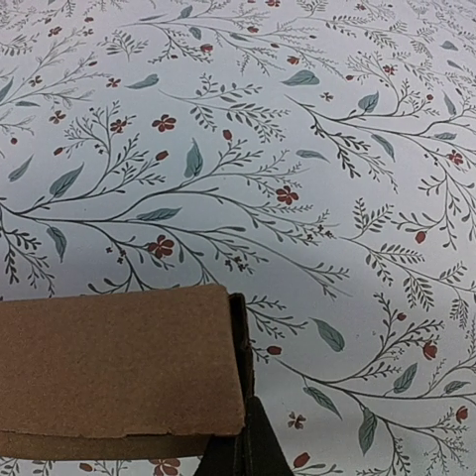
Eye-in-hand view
Seen from my wrist camera, is the cardboard at (115,376) above or below my line, and how far in centimeters? A rough figure will do. Spell it out.

Two centimetres up.

Could you tell me how far to the left or right the cardboard at (115,376) is from the fingers in centimeters? A rough figure will do. Spell it out.

Three centimetres to the left.

